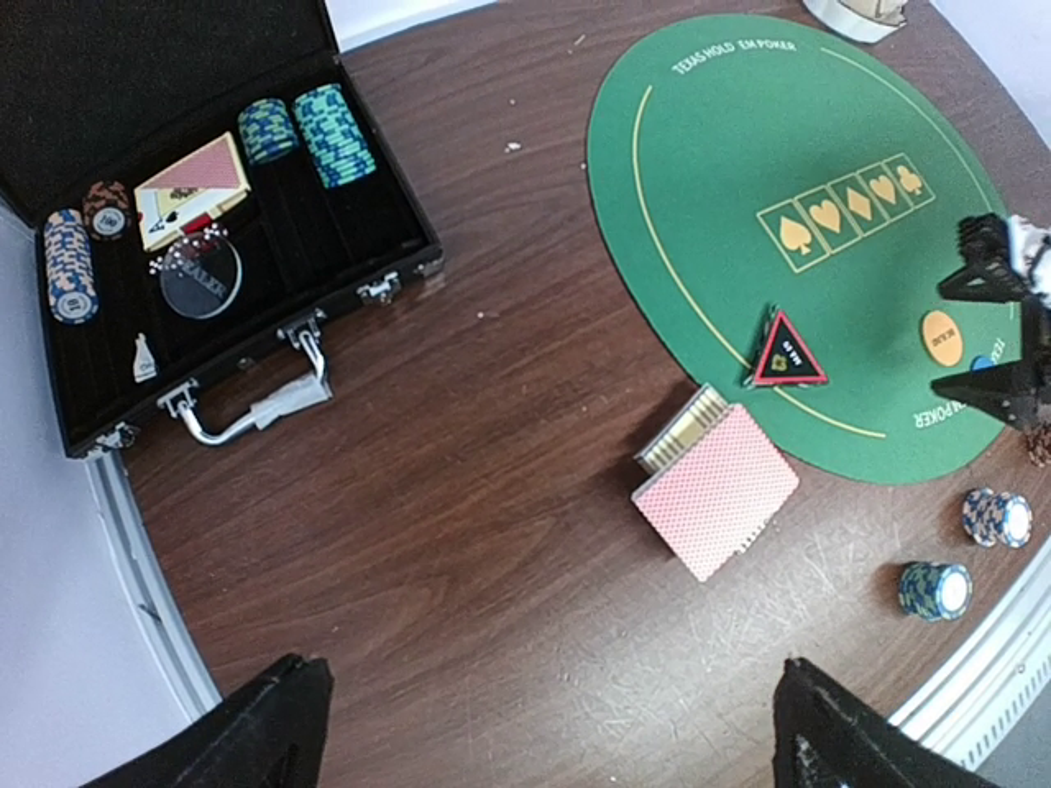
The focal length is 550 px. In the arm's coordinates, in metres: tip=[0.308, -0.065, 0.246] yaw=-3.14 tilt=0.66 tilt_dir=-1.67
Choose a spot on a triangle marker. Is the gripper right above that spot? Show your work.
Triangle marker: pixel (785, 360)
Going straight down, the gripper lands at: (514, 589)
Gap right in the image ≈ 0.184 m
Gap up in the image ≈ 0.148 m
Image right, in the arm's axes = (cos(yaw), sin(yaw)) = (cos(-3.14), sin(-3.14)) = (-1.000, -0.002)
Image up, in the arm's axes = (-sin(yaw), cos(yaw)) = (0.002, -1.000)
Move = gap right * image right + gap up * image up = 0.184 * (-1.000, -0.002) + 0.148 * (0.002, -1.000) = (-0.184, -0.148) m
Target = tip + move = (0.308, -0.065) + (-0.184, -0.148) = (0.124, -0.213) m
Distance to move = sqrt((-0.184)^2 + (-0.148)^2) = 0.236 m
Lined up (within 0.02 m)? 0.236 >= 0.02, so no
